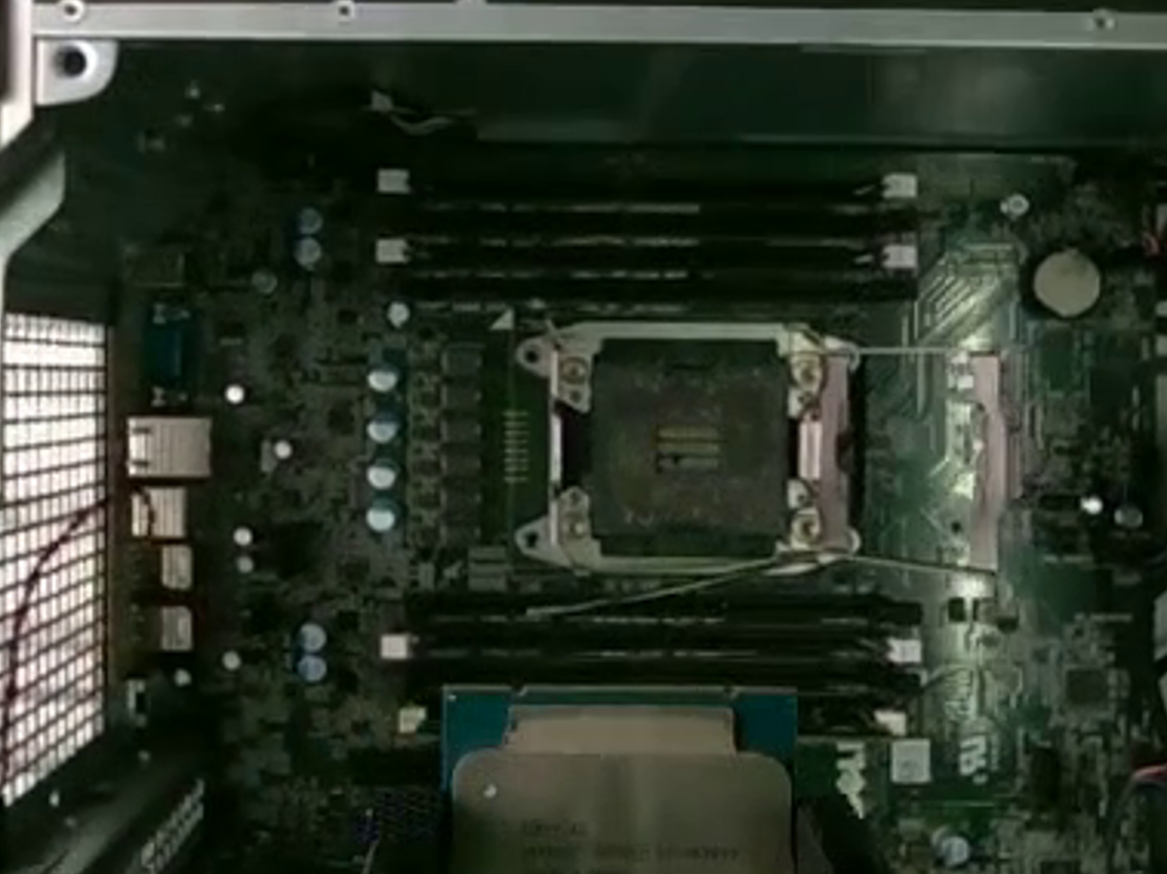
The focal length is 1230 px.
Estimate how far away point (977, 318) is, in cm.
37.1
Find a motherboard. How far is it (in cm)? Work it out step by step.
Pixel: (561, 413)
Endpoints: (135, 506), (1125, 556)
Size in the image = sqrt((1125 - 135)^2 + (556 - 506)^2) = 991 px
Actual size ≈ 29.3 cm
Depth = focal length * actual size / size in the image = 1230 * 29.3 / 991 = 36.4 cm
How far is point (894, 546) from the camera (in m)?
0.370
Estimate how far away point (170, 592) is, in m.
0.355
